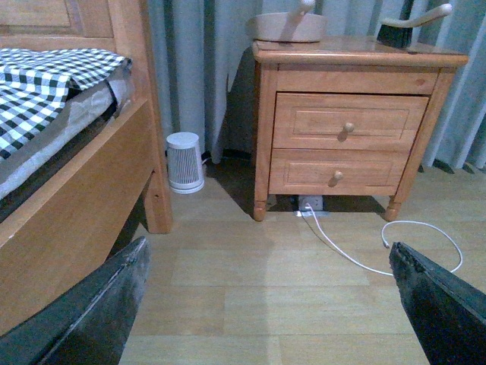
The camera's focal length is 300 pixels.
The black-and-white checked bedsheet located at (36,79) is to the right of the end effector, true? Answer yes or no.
No
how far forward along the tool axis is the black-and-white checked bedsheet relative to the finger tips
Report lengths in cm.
34.0 centimetres
